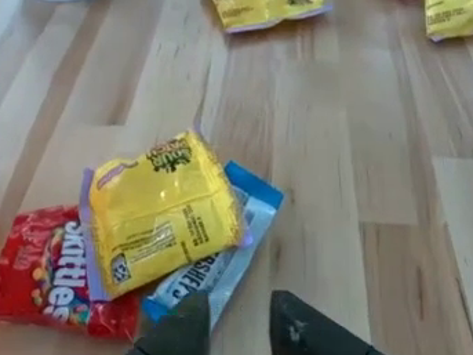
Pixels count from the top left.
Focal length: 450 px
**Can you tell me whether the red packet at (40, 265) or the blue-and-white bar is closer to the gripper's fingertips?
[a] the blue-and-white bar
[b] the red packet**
a

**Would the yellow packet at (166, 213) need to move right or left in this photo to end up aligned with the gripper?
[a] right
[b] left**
a

